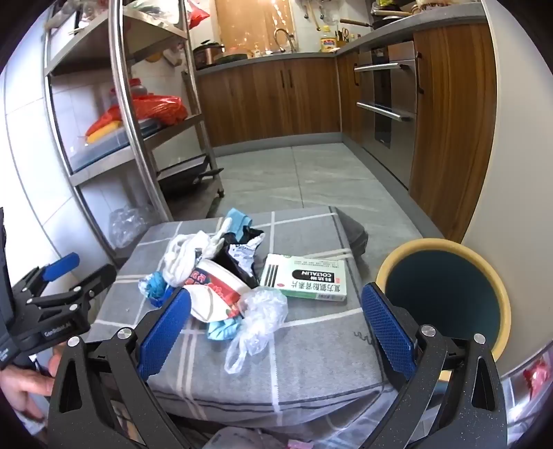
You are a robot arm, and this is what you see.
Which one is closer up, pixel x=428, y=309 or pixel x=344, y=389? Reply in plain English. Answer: Of pixel x=428, y=309 and pixel x=344, y=389, the shallower in depth is pixel x=344, y=389.
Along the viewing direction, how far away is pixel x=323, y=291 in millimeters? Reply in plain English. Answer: Relative to the camera, pixel x=323, y=291 sits at a depth of 288 mm.
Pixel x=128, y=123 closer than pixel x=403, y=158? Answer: yes
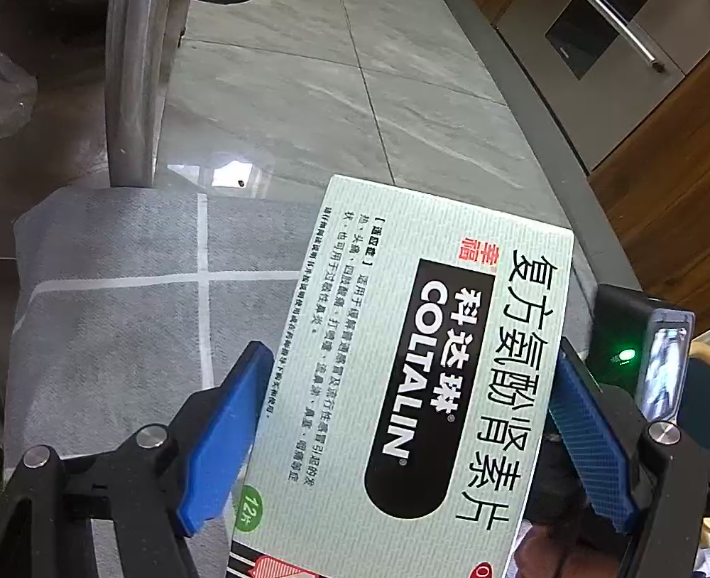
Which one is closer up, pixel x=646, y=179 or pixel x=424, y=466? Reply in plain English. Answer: Of pixel x=646, y=179 and pixel x=424, y=466, the shallower in depth is pixel x=424, y=466.
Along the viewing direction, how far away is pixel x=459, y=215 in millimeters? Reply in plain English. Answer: Relative to the camera, pixel x=459, y=215 sits at a depth of 114 mm.
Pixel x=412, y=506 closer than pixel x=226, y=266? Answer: yes
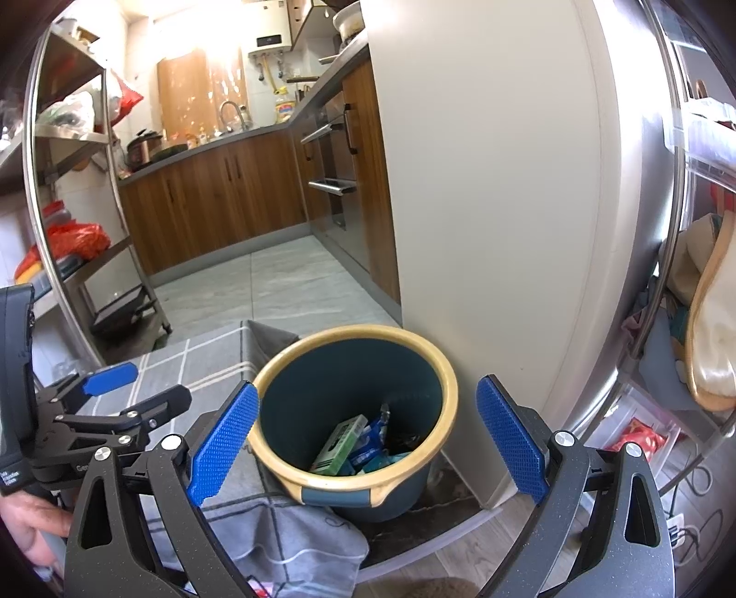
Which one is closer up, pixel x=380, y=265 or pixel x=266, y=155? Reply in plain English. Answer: Of pixel x=380, y=265 and pixel x=266, y=155, the shallower in depth is pixel x=380, y=265.
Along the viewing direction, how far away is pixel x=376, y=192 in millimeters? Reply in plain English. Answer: Relative to the camera, pixel x=376, y=192 sits at a depth of 678 mm.
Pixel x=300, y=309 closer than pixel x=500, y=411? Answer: no
